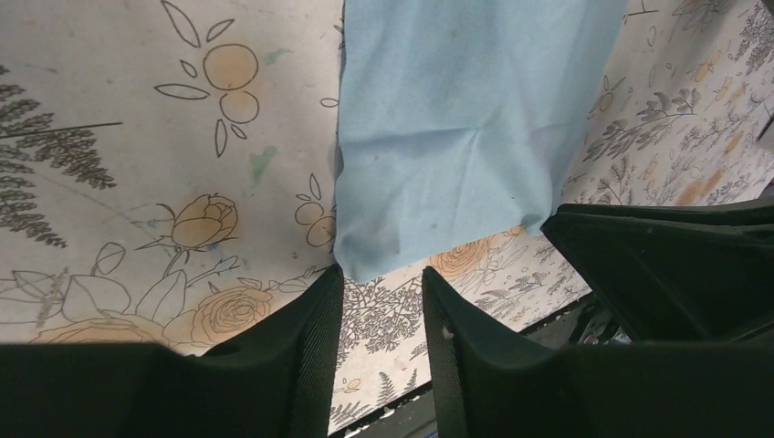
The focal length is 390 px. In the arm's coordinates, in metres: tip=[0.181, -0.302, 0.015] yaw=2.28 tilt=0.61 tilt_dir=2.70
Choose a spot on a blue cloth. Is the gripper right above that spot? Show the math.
Blue cloth: at (447, 119)
Spot straight below the gripper: (370, 257)
Error right in the image ~ 0.034 m
Error up in the image ~ 0.050 m
Image right, in the arm's axes = (cos(yaw), sin(yaw)) = (cos(2.28), sin(2.28)) = (-0.651, 0.759)
Image up, in the arm's axes = (-sin(yaw), cos(yaw)) = (-0.759, -0.651)
Move = error right * image right + error up * image up = 0.034 * (-0.651, 0.759) + 0.050 * (-0.759, -0.651) = (-0.060, -0.007) m
Target = tip + move = (0.181, -0.302) + (-0.060, -0.007) = (0.121, -0.309) m
Length of the move = sqrt((-0.060)**2 + (-0.007)**2) = 0.060 m
Lined up (within 0.02 m)? 0.060 >= 0.02, so no
